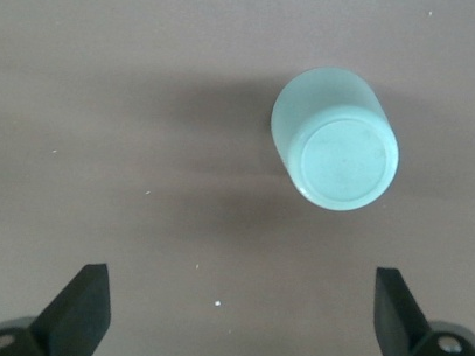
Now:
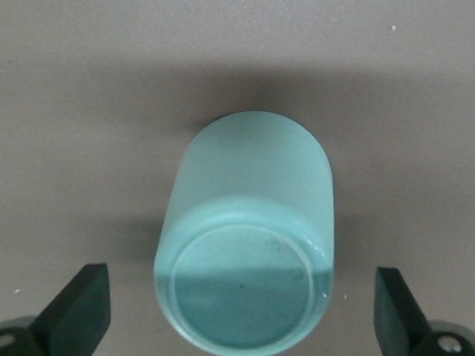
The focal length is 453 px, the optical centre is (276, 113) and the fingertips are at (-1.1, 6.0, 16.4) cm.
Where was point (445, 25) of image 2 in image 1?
[465, 13]
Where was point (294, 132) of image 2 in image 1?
[357, 79]
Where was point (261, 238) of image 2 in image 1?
[357, 130]
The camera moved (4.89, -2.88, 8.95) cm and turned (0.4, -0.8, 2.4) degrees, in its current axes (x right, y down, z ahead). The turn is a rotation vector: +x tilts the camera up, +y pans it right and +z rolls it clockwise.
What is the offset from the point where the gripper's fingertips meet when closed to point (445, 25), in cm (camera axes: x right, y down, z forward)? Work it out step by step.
Match in image 1: (465, 13)
Lens distortion: small, but there's too little parallax to triangulate reliably
Depth ≈ 20.0 cm
Right of the camera = (x − centre x) × depth / focal length = (445 − 276) × 20.0 / 453 = 7.5 cm
Down from the camera = (y − centre y) × depth / focal length = (25 − 113) × 20.0 / 453 = -3.9 cm
From the fingertips = (right, down, depth) − fingertips = (7.5, -3.9, 20.0) − (-1.1, 6.0, 16.4) = (8.6, -9.9, 3.6) cm
Between the fingers? no
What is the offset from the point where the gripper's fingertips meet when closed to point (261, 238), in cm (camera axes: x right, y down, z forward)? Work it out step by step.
Match in image 1: (357, 130)
Lens distortion: small
Corrected for the turn = (357, 130) rotated by (-0.4, 0.8, -2.4) degrees = (364, 130)
Shift in y = 130 − 238 = -108 px
Pixels from centre = 130 − 113 = 17 px
Depth = (focal length × move down − pixels from centre × move ahead) / shift = (453 × (-2.88) − 17 × 8.95) / (-108) = (-1304.64 − 152.15) / (-108) = -1456.79 / (-108) = 13.5 cm
Right of the camera = (x − centre x) × depth / focal length = (261 − 276) × 13.5 / 453 = -0.4 cm
Down from the camera = (y − centre y) × depth / focal length = (238 − 113) × 13.5 / 453 = 3.7 cm
From the fingertips = (right, down, depth) − fingertips = (-0.4, 3.7, 13.5) − (-1.1, 6.0, 16.4) = (0.7, -2.3, -2.9) cm
Between the fingers? no
